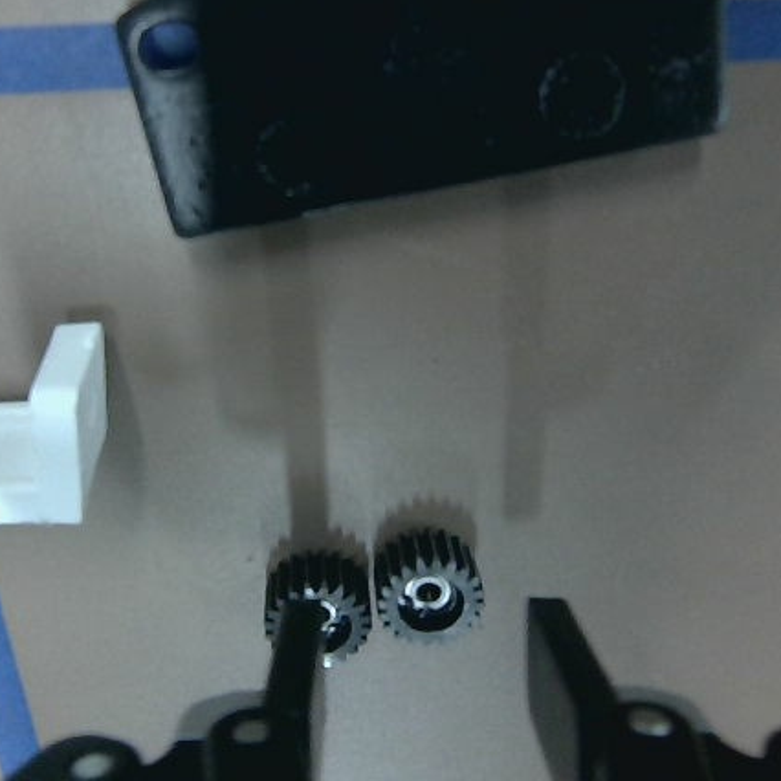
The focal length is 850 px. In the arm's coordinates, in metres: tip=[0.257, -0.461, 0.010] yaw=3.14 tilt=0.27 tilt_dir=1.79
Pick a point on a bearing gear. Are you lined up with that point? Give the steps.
Bearing gear: pixel (429, 589)
Where the gripper would land: (415, 599)
Gap right in the image ≈ 0.004 m
Gap up in the image ≈ 0.000 m
Image right, in the arm's axes = (cos(yaw), sin(yaw)) = (cos(3.14), sin(3.14)) = (-1.000, 0.002)
Image up, in the arm's axes = (-sin(yaw), cos(yaw)) = (-0.002, -1.000)
Move = gap right · image right + gap up · image up = 0.004 · (-1.000, 0.002) + 0.000 · (-0.002, -1.000) = (-0.004, 0.000) m
Goal = tip + move = (0.257, -0.461) + (-0.004, 0.000) = (0.253, -0.461) m
Distance to move = √((-0.004)² + 0.000²) = 0.004 m
Lined up (within 0.02 m)? 0.004 < 0.02, so yes
